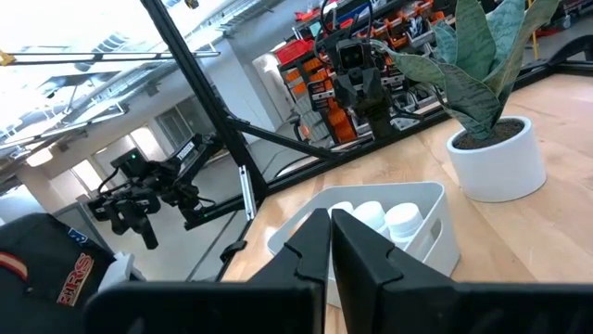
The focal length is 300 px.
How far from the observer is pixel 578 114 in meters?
0.46

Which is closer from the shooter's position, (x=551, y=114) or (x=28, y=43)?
(x=551, y=114)

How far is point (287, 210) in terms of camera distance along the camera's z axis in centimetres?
69.8

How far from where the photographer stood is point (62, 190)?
4547mm

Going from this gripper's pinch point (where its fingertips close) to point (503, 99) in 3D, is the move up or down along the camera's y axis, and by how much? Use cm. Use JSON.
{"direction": "up", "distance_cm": 10.2}

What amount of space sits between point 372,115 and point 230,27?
479.1 centimetres

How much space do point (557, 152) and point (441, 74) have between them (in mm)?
215

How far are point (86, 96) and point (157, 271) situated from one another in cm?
319.4

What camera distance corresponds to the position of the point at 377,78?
21.62 inches

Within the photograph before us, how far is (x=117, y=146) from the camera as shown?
477.7cm

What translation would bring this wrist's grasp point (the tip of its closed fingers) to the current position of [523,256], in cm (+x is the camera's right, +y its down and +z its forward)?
(20.6, 6.6, 17.3)

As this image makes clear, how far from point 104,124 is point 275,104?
2.77 meters

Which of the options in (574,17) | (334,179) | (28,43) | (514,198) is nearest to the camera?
(514,198)

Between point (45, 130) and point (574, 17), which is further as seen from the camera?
point (45, 130)

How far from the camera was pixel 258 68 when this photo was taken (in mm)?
4943

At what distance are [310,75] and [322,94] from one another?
114.11 inches

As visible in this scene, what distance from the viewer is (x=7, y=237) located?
111.9 centimetres

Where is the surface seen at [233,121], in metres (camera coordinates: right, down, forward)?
(-0.173, -0.127, 0.804)

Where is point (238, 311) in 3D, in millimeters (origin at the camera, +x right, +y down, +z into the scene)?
(-7, 17, 35)

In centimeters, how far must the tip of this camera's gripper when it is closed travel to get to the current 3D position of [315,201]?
34.8

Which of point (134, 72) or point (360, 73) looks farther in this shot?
point (134, 72)

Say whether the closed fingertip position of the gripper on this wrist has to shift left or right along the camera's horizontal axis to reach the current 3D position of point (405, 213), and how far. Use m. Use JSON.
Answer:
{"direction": "right", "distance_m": 0.101}

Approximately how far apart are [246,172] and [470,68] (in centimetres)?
60.9

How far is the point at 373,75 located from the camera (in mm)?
544

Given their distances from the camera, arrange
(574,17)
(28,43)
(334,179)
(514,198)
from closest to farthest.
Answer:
(514,198) → (334,179) → (28,43) → (574,17)

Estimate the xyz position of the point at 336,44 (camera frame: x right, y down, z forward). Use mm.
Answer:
(74, -234, 564)

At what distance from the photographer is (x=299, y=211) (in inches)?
17.20
